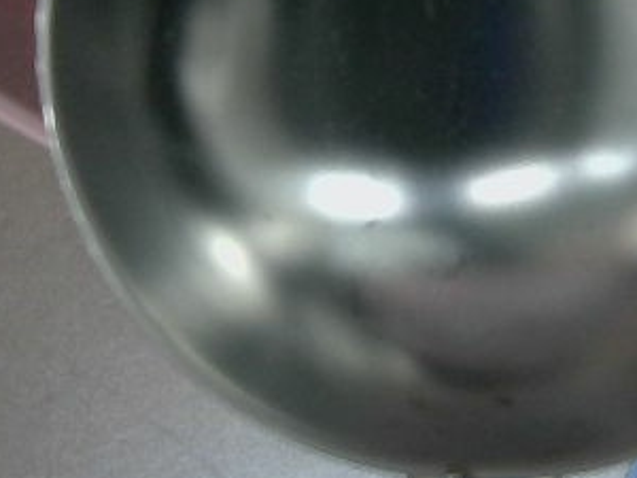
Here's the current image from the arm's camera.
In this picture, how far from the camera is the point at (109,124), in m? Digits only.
0.113
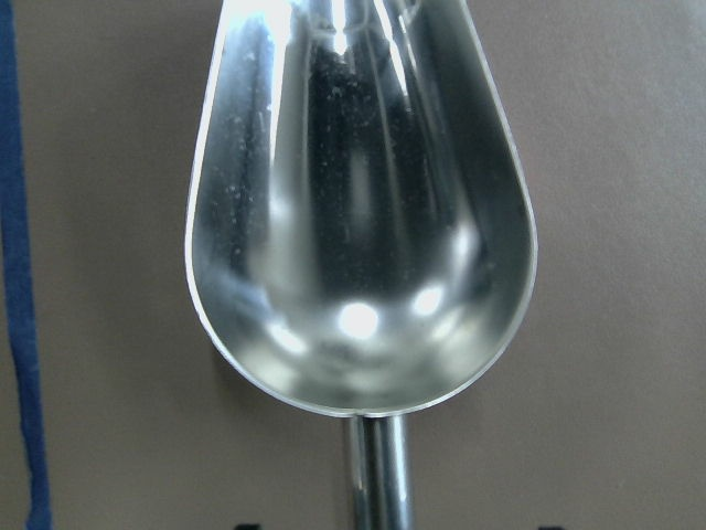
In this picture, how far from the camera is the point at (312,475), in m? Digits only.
0.186
